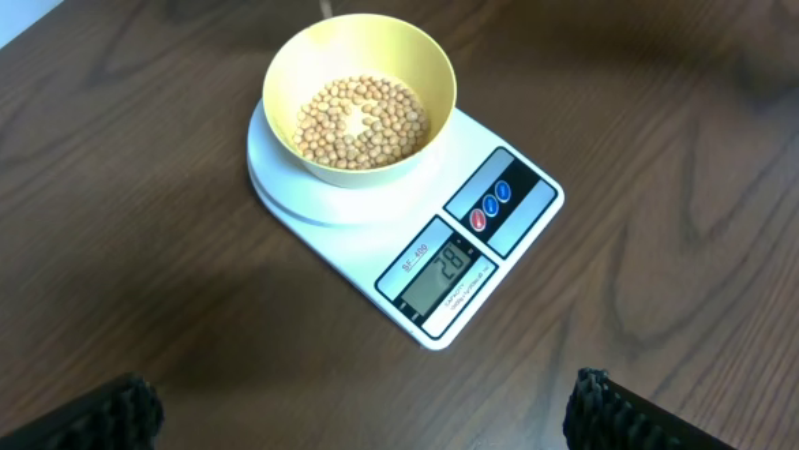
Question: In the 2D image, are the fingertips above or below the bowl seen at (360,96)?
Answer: below

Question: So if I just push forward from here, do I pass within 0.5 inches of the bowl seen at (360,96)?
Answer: no

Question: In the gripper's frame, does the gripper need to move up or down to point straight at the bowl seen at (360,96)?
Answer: up

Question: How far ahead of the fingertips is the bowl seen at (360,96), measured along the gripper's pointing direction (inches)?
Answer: 10.0

